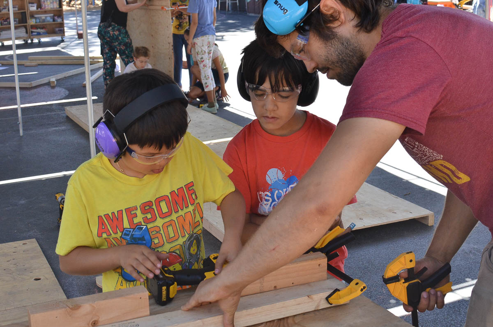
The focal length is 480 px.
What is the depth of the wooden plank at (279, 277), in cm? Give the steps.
Opposite edges: (242, 290), (327, 273)
Real span ≈ 28.6 cm
Apparent span = √((327 - 242)² + (290 - 273)²) = 87 px
Distance from the camera = focal length · real span / apparent span = 480 · 28.6 / 87 = 157.8 cm
